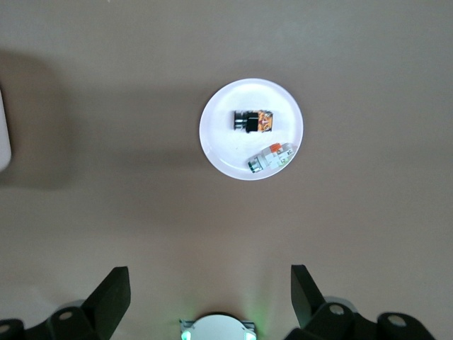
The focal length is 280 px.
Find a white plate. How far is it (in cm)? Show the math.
Position in the image: (228, 148)
Edge pixels: (199, 129), (302, 129)
Size in pixels = 302 - 199 = 103 px
Real size ≈ 18.4 cm
Depth = focal length * real size / size in pixels = 280 * 18.4 / 103 = 50.0 cm
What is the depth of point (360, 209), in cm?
56.0
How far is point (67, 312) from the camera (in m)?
0.104
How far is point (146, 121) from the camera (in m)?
0.502
